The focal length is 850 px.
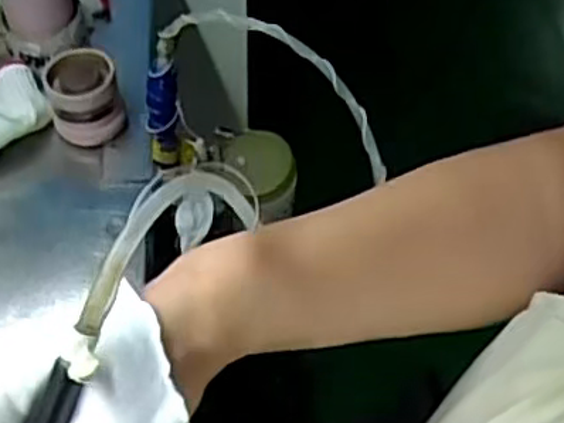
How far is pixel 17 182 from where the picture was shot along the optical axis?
2.678 feet

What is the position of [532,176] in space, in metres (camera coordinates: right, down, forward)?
(0.107, -0.015, 0.359)

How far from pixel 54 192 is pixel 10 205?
42 mm

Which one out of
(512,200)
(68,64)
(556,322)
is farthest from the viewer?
(68,64)

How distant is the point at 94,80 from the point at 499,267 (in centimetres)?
54.6

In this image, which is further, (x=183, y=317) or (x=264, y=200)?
(x=264, y=200)

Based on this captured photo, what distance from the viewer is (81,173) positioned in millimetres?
849

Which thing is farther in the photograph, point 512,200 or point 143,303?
point 512,200

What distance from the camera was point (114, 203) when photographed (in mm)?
805

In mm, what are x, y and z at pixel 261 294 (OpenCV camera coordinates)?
(-7, 29, 297)

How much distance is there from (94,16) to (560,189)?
2.275 ft

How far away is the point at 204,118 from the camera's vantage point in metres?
1.24

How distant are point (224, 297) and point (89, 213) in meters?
0.54

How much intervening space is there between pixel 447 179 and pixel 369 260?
0.209 ft

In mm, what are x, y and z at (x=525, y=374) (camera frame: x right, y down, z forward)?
(81, 54, 279)

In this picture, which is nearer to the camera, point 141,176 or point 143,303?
point 143,303

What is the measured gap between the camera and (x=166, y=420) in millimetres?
259

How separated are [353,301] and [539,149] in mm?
120

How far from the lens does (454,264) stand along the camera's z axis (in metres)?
0.33

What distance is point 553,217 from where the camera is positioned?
348 millimetres

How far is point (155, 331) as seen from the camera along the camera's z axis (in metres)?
0.28

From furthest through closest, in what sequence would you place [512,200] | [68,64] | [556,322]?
[68,64], [512,200], [556,322]

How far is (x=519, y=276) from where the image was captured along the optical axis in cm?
34.7
